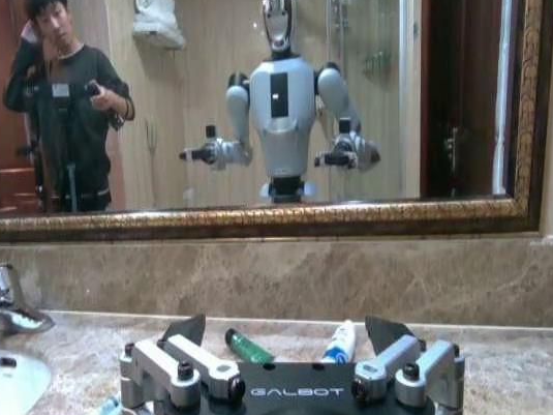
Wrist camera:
* **pixel [190, 72] observed depth (centimeters):** 283
* **pixel [82, 66] observed depth (centimeters):** 164
* **pixel [79, 80] observed depth (centimeters):** 161
